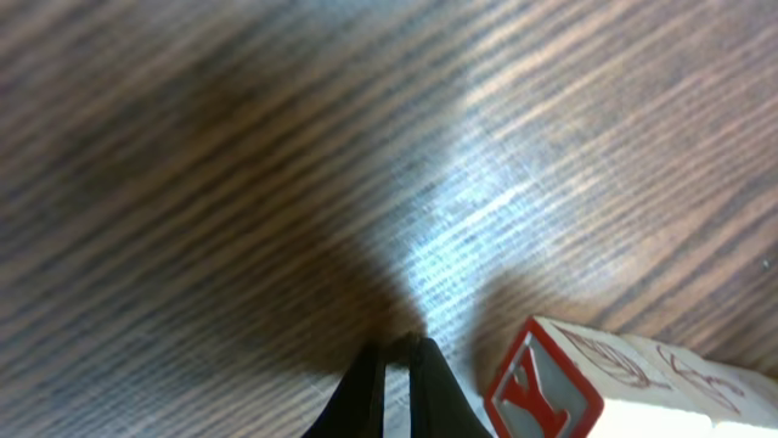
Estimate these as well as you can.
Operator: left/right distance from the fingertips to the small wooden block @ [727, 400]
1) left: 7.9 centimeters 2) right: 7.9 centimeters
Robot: 2
